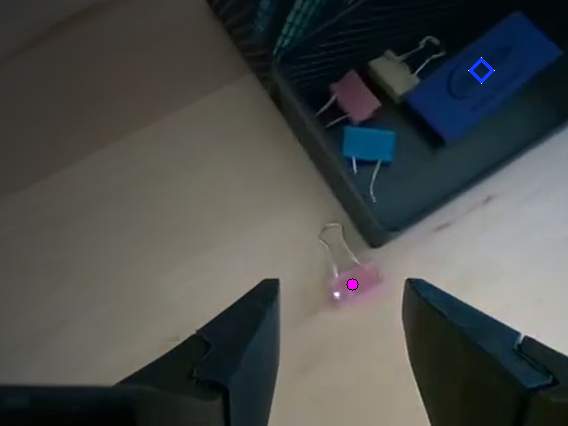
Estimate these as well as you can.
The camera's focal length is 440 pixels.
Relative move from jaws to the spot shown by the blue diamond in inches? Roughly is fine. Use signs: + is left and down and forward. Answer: -2, -2, +2
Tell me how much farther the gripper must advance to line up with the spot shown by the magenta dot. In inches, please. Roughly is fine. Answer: 1
